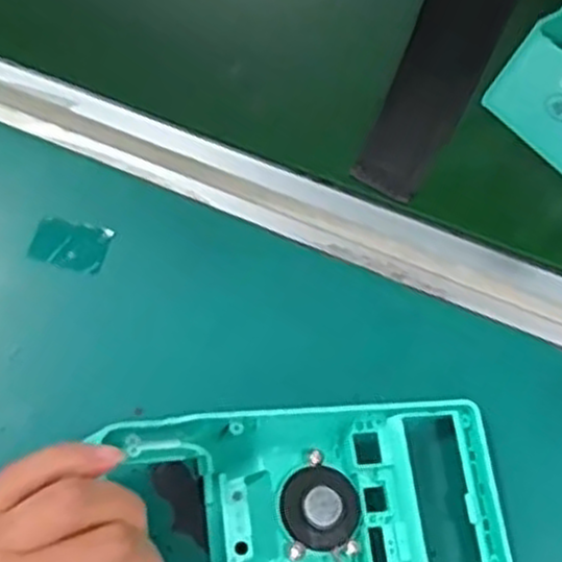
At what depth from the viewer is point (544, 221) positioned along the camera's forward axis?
42.6cm

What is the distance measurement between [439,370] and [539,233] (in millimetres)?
94

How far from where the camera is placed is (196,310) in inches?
16.20

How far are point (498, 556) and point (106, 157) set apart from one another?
279mm

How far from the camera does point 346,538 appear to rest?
1.136 ft

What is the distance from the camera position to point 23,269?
417mm

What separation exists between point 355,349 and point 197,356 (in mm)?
78

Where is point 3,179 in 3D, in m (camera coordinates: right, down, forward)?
(-0.147, -0.054, 0.438)

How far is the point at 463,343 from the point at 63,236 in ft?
0.688

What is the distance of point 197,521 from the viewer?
0.367 meters

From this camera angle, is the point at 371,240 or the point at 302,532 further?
the point at 371,240

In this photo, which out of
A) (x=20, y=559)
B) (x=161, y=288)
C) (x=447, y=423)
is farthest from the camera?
(x=161, y=288)

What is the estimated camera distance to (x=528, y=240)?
0.426 m

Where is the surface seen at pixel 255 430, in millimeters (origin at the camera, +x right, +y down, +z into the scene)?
(-11, 64, 351)

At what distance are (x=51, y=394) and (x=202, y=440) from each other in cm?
8.1

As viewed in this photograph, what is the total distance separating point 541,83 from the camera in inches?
16.09

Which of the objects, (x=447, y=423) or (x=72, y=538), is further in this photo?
(x=447, y=423)

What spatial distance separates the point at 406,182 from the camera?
0.275m

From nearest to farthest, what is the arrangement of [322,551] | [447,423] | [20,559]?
[20,559], [322,551], [447,423]

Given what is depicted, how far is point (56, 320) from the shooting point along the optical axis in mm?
407

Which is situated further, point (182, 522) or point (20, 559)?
point (182, 522)

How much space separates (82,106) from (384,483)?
26.1 cm

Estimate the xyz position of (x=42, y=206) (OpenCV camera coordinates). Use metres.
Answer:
(-0.124, -0.038, 0.429)
